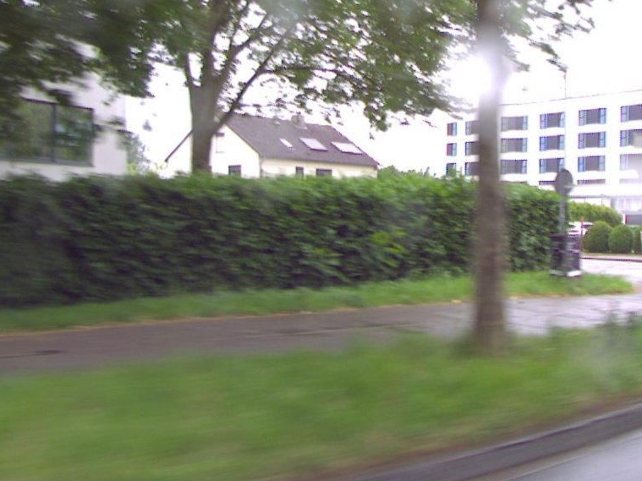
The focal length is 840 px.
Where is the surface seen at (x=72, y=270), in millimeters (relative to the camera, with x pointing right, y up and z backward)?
(-4273, -481, -14623)

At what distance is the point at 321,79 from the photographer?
31066mm

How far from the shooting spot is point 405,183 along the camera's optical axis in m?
19.3

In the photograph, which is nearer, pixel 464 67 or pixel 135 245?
pixel 135 245

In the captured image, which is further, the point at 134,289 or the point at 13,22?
the point at 134,289

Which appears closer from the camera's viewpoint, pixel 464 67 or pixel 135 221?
pixel 135 221

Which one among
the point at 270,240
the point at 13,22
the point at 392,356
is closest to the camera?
the point at 392,356

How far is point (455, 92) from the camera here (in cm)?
2332

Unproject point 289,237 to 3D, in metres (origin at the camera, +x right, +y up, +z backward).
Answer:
(-0.64, 0.06, -17.44)

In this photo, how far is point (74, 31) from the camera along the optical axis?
11806 millimetres

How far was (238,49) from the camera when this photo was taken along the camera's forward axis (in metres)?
26.8

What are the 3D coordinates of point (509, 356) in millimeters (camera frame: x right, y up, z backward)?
(1812, -1071, -8025)

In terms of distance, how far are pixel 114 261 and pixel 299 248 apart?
401 centimetres

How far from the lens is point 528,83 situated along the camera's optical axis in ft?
39.3

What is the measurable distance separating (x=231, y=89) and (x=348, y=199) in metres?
12.9

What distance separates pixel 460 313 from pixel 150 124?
740 cm

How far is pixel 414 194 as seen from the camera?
19393mm

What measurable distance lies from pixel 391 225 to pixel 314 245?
6.91ft

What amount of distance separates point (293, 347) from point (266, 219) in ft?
27.7

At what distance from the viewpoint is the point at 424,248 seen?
19.4m

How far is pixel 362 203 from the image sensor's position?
1826cm

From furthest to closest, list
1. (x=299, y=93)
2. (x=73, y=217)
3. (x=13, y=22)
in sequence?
(x=299, y=93), (x=73, y=217), (x=13, y=22)

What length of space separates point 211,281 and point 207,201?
147 cm
